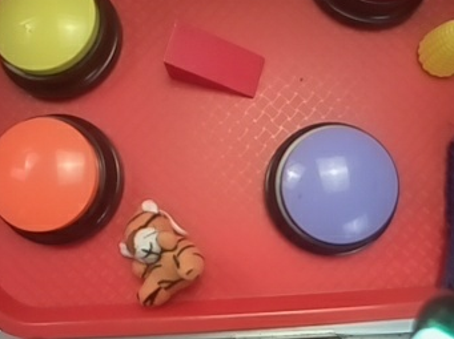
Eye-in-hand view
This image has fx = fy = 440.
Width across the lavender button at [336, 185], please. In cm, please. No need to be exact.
8 centimeters
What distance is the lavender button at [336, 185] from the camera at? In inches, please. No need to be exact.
10 inches
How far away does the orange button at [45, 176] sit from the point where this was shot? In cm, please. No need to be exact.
26 centimeters
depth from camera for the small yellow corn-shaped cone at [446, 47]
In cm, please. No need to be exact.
28 centimeters
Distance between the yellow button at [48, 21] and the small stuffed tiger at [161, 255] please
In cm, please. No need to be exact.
16 centimeters
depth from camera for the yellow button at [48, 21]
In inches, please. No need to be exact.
11 inches
